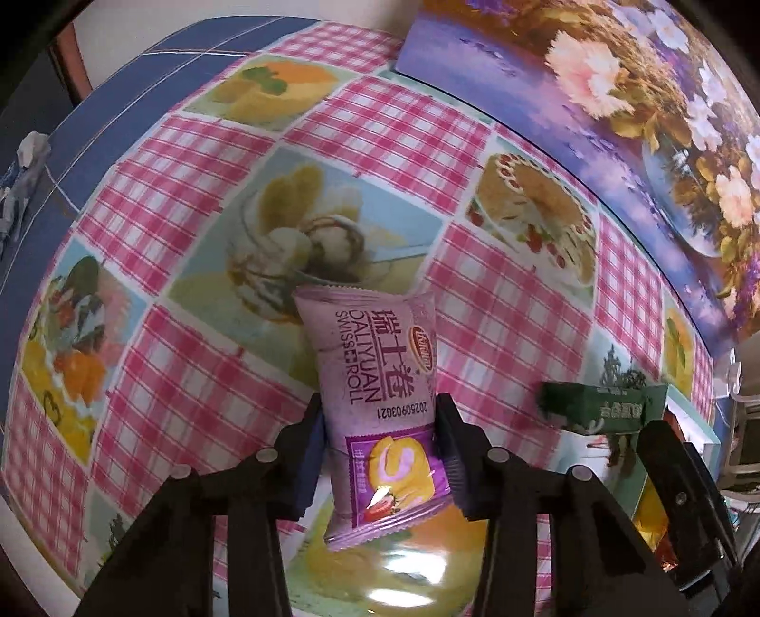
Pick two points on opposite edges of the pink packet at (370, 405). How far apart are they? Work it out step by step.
True size ≈ 4.1 cm
Edges: (323, 412), (436, 397)
Apparent size = √((436 - 323)² + (412 - 397)²) = 114 px
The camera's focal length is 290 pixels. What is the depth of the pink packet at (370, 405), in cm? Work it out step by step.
Distance from the camera = focal length × true size / apparent size = 290 × 4.1 / 114 = 10.4 cm
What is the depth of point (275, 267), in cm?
13.8
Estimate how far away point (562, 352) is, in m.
0.157
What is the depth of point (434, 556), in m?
0.119
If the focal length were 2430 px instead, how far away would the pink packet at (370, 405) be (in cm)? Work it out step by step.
Distance from the camera = focal length × true size / apparent size = 2430 × 4.1 / 114 = 87.4 cm
